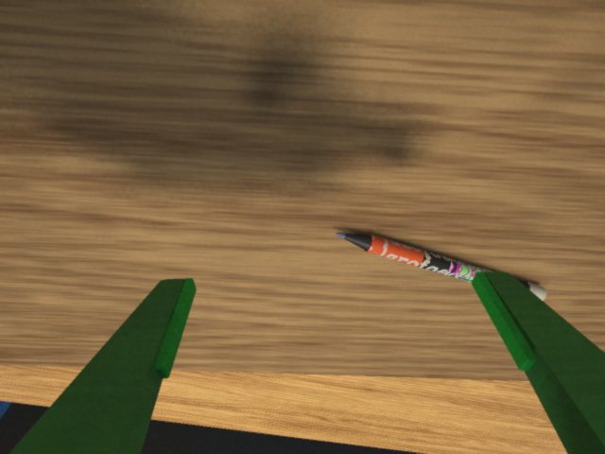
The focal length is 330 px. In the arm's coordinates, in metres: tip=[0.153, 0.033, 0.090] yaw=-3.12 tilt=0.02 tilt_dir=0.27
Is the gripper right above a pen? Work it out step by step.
Pen: at (424, 259)
Where the gripper would land: (325, 180)
Offset right in the image ≈ 0.053 m
Offset up in the image ≈ -0.044 m
Image right, in the arm's axes = (cos(yaw), sin(yaw)) = (cos(-3.12), sin(-3.12)) = (-1.000, -0.022)
Image up, in the arm's axes = (-sin(yaw), cos(yaw)) = (0.022, -1.000)
Move = offset right × image right + offset up × image up = 0.053 × (-1.000, -0.022) + (-0.044) × (0.022, -1.000) = (-0.054, 0.043) m
Target = tip + move = (0.153, 0.033) + (-0.054, 0.043) = (0.099, 0.076) m
Distance to move = √((-0.054)² + 0.043²) = 0.069 m
Lined up (within 0.02 m)? 0.069 ≥ 0.02, so no
